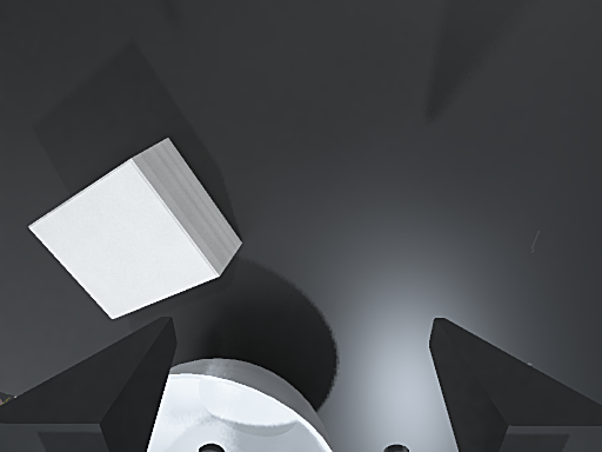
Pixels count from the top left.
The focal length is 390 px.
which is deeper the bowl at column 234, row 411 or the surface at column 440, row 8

The bowl at column 234, row 411

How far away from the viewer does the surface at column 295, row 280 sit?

180 mm

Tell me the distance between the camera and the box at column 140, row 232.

151 mm

